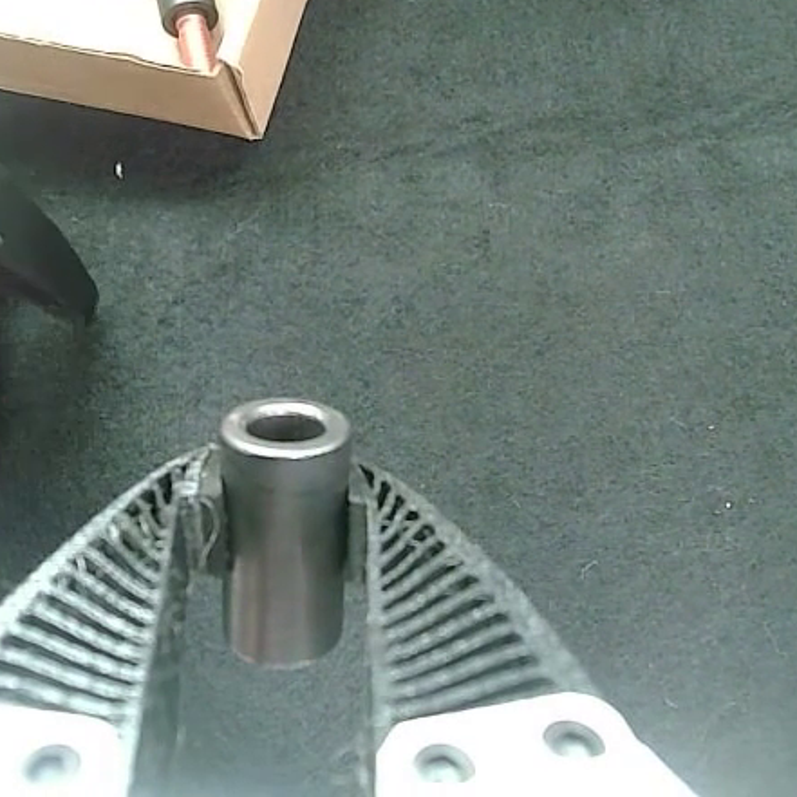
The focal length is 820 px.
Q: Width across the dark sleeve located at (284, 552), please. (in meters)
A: Approximately 0.018 meters.
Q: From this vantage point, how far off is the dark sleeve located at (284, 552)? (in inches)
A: Approximately 4.8 inches.
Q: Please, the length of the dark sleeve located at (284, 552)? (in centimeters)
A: Approximately 4.2 centimeters.
